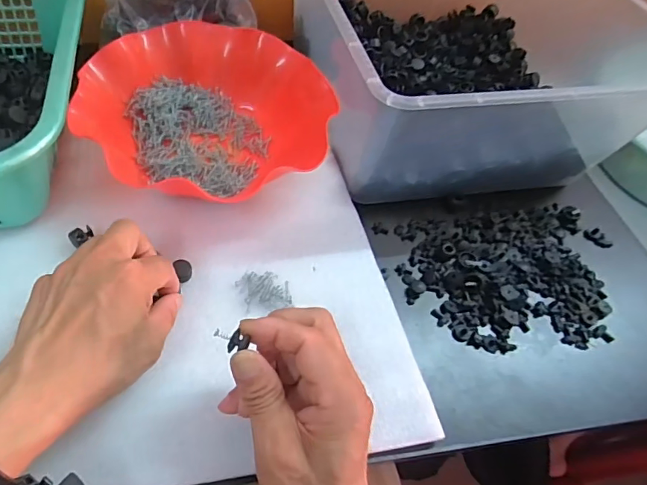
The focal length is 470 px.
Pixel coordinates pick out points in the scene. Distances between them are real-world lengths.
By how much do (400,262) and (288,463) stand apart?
230 millimetres

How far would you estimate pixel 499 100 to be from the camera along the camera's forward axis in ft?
1.172

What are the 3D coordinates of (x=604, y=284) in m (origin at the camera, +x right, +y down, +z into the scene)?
(0.243, 0.038, 0.470)

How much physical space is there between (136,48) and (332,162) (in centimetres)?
22.3

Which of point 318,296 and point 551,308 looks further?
point 551,308

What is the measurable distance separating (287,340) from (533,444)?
660mm

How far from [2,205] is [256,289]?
0.207 m

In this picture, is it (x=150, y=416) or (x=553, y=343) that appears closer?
(x=150, y=416)

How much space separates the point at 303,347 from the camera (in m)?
0.260

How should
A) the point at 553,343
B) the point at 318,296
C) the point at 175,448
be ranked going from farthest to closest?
the point at 553,343, the point at 318,296, the point at 175,448

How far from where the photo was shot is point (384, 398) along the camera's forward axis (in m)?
0.347

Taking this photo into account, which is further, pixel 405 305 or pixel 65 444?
pixel 405 305

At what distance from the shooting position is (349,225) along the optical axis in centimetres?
43.5

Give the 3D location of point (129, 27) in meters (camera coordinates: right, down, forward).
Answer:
(-0.196, -0.217, 0.445)

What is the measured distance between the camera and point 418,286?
420 millimetres

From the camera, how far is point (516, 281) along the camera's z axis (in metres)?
0.451

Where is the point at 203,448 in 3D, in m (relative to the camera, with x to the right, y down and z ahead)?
(-0.079, 0.135, 0.299)

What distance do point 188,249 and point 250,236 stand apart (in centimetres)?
5.6

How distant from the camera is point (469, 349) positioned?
0.406 m

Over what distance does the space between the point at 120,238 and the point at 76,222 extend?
0.100 m

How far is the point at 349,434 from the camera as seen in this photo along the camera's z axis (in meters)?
0.247

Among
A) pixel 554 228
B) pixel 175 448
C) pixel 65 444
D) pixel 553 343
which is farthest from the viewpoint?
pixel 554 228

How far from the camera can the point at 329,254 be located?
1.350 feet
